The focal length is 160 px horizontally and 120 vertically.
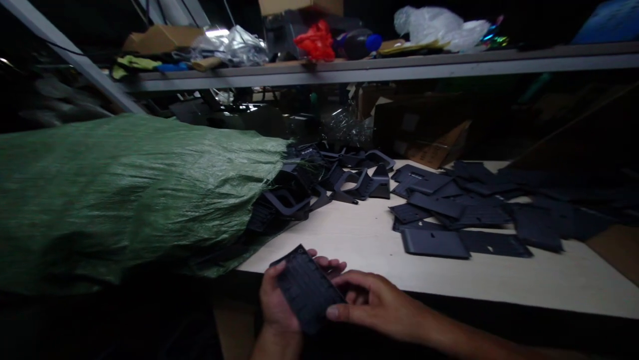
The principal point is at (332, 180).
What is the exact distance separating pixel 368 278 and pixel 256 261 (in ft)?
0.859

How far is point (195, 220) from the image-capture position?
297 mm

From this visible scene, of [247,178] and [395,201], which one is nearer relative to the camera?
[247,178]

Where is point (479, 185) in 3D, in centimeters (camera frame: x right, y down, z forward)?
(47.7, 2.3, 51.2)

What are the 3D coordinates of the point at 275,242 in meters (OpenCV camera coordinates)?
(-0.151, 0.219, 0.423)

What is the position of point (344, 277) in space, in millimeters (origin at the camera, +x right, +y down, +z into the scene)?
(21, 217, 268)

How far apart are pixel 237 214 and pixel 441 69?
599mm

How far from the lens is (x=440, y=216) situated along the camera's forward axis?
0.434 metres

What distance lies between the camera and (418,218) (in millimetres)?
458

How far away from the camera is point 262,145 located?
15.16 inches

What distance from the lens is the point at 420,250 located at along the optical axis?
0.372 metres

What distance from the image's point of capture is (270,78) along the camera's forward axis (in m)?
0.395

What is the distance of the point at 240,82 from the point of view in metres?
0.408

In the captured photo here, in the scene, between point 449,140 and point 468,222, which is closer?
point 468,222

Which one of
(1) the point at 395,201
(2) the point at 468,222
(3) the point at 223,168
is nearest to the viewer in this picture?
(3) the point at 223,168

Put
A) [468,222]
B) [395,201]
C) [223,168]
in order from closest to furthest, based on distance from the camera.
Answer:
[223,168] < [468,222] < [395,201]

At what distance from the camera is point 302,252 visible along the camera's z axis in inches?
11.42

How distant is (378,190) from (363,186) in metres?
0.055

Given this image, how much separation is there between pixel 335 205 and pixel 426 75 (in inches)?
19.57

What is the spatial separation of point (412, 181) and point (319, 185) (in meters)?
0.333

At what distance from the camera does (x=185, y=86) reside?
42.5 centimetres

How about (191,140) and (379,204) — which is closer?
(191,140)

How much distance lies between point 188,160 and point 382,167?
0.549m
